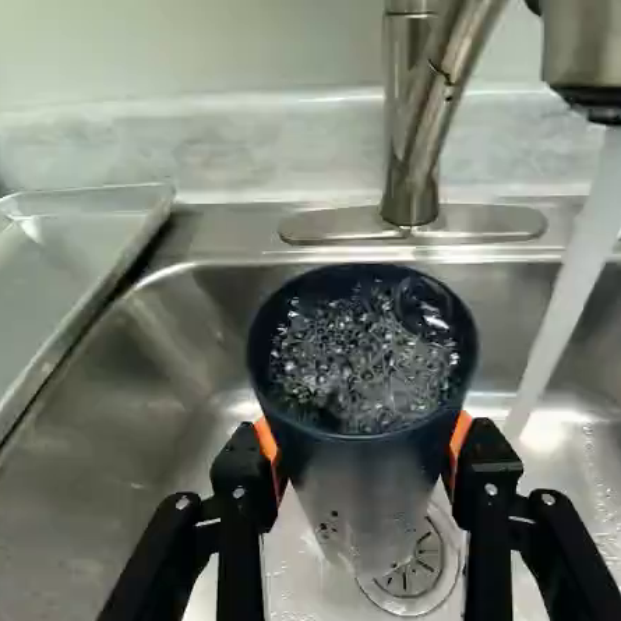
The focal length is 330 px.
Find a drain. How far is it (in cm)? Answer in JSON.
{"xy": [422, 582], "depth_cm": 33.5}
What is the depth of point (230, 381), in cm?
42.5
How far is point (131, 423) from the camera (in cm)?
30.3
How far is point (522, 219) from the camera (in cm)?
32.5
